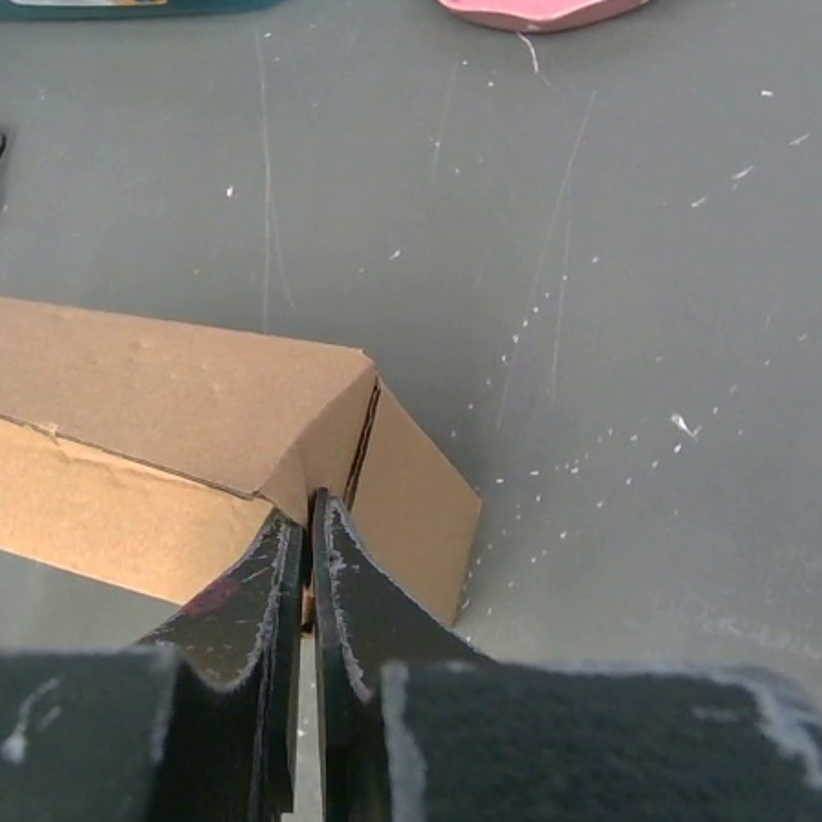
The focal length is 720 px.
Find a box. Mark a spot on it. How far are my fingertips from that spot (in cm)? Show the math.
Where the fingertips would meet: pixel (311, 512), depth ≈ 14.9 cm
Box: pixel (119, 449), depth ≈ 16.8 cm
Forward = object depth − fingertip depth = 16.8 − 14.9 = 1.9 cm
Right of the fingertips ≈ -4.5 cm
Down from the fingertips ≈ -1.2 cm
Total distance = √(forward² + right² + down²) = √(1.9² + (-4.5)² + (-1.2)²) = 5.0 cm
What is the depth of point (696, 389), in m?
0.311
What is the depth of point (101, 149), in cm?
46.1
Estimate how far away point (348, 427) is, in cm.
18.4
